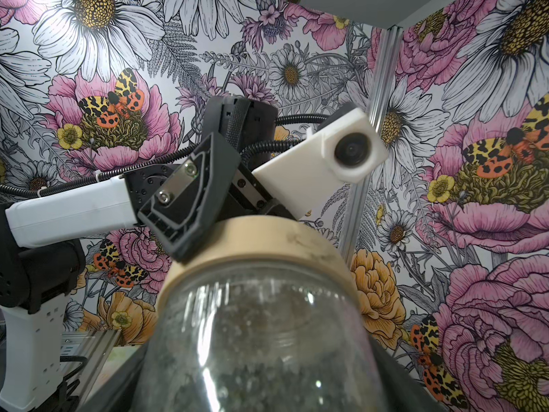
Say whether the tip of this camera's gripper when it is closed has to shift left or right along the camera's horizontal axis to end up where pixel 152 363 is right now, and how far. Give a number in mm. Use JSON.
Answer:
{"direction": "left", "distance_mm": 32}

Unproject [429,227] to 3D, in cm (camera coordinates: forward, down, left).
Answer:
(54.3, 4.6, -35.0)

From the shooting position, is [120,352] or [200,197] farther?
[120,352]

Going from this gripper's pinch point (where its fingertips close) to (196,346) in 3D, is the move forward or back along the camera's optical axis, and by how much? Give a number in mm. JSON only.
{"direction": "back", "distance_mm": 31}

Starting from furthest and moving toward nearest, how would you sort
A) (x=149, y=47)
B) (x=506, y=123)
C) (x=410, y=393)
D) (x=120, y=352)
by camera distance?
(x=120, y=352) > (x=149, y=47) > (x=506, y=123) > (x=410, y=393)

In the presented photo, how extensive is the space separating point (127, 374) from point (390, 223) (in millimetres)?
684

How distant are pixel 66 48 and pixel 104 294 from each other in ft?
1.934

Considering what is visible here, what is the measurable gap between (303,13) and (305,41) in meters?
0.057

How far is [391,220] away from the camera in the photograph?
648mm

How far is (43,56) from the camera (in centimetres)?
50.7

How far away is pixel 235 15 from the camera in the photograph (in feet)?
1.902

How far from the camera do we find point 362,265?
0.734 metres

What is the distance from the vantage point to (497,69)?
18.11 inches

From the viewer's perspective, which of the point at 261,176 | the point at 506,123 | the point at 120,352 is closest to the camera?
the point at 261,176

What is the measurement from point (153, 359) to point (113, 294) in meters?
0.750

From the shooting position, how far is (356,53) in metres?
0.669

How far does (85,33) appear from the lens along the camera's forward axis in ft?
1.697

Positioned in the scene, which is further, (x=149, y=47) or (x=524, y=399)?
(x=149, y=47)

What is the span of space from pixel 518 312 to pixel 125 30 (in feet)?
3.029

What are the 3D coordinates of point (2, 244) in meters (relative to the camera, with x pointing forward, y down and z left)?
(0.254, 0.042, 0.325)

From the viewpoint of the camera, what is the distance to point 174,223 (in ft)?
0.329

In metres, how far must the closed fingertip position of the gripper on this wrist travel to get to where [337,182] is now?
0.120

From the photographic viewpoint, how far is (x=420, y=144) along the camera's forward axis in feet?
1.949

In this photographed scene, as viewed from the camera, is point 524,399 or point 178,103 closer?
point 524,399

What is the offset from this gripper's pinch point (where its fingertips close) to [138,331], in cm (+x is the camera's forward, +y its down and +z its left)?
(58.7, 30.9, 42.1)

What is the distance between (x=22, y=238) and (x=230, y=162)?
323 millimetres

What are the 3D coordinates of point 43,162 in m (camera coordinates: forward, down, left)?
(0.545, -0.101, 0.577)
